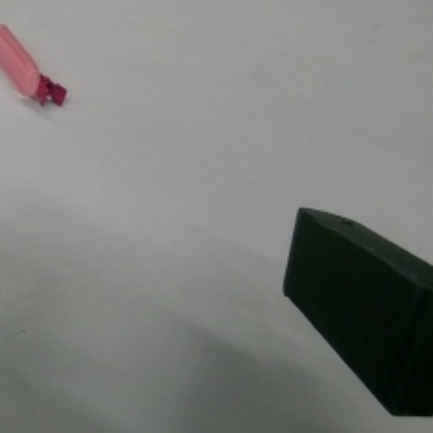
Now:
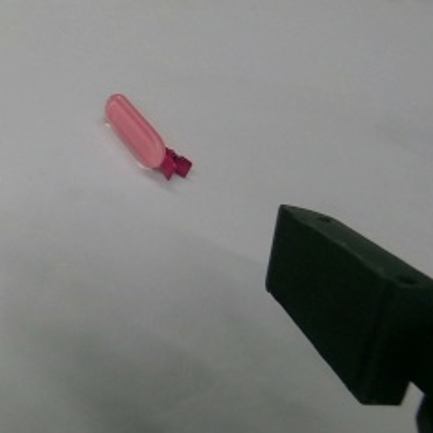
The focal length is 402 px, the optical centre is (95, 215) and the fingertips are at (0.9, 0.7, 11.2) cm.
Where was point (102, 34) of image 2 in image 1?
out of view
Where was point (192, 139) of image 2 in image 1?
[74, 72]
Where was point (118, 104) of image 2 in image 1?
[0, 34]
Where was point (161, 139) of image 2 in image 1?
[36, 66]
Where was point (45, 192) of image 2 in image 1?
out of view
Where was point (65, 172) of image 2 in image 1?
out of view
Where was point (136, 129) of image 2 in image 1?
[14, 58]
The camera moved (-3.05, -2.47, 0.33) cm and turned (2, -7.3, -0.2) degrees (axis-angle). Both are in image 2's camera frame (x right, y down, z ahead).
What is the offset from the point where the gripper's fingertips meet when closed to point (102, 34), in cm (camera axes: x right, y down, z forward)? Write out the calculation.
Same point in image 1: out of view, so can't triangulate
Estimated depth ≈ 24.6 cm
Right of the camera = (x - centre x) × depth / focal length = (102 - 95) × 24.6 / 402 = 0.4 cm
Down from the camera = (y - centre y) × depth / focal length = (34 - 215) × 24.6 / 402 = -11.1 cm
From the fingertips = (right, down, depth) - fingertips = (0.4, -11.1, 24.6) - (0.9, 0.7, 11.2) = (-0.5, -11.8, 13.4) cm
Between the fingers? no
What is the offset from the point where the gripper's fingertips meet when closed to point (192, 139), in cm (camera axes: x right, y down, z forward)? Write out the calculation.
Same point in image 1: (74, 72)
Lens distortion: small
Without the rotation = (74, 72) rotated by (-2, 7.3, 0.2) degrees = (126, 87)
Disparity in x = 126 - 192 = -66 px
Pixels from centre = 126 - 95 = 31 px
Depth = (focal length × move right - pixels from centre × move ahead) / disparity = (402 × (-3.05) - 31 × 0.33) / (-66) = (-1226.1 - 10.23) / (-66) = -1236.33 / (-66) = 18.7 cm
Right of the camera = (x - centre x) × depth / focal length = (192 - 95) × 18.7 / 402 = 4.5 cm
Down from the camera = (y - centre y) × depth / focal length = (139 - 215) × 18.7 / 402 = -3.5 cm
From the fingertips = (right, down, depth) - fingertips = (4.5, -3.5, 18.7) - (0.9, 0.7, 11.2) = (3.6, -4.2, 7.5) cm
Between the fingers? no
